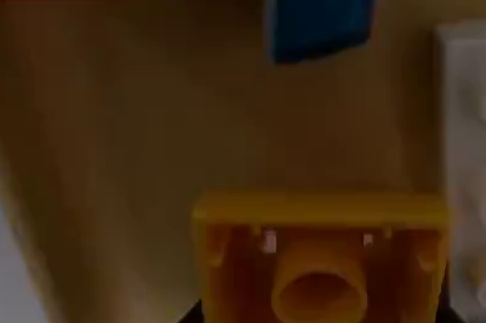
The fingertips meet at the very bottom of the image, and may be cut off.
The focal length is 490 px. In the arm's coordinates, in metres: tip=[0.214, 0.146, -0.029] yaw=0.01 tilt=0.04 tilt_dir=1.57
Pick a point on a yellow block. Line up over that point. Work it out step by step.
Yellow block: at (319, 246)
Where the gripper would land: (319, 308)
Offset right in the picture ≈ 0.000 m
Offset up in the picture ≈ 0.029 m
Picture right, in the arm's axes = (cos(yaw), sin(yaw)) = (cos(0.01), sin(0.01)) = (1.000, 0.010)
Picture up, in the arm's axes = (-sin(yaw), cos(yaw)) = (-0.010, 1.000)
Move = offset right * picture right + offset up * picture up = 0.000 * (1.000, 0.010) + 0.029 * (-0.010, 1.000) = (0.000, 0.029) m
New position = tip + move = (0.214, 0.146) + (0.000, 0.029) = (0.214, 0.175) m
Length of the move = sqrt(0.000^2 + 0.029^2) = 0.029 m
Lined up before moving (within 0.02 m)? 0.029 >= 0.02, so no
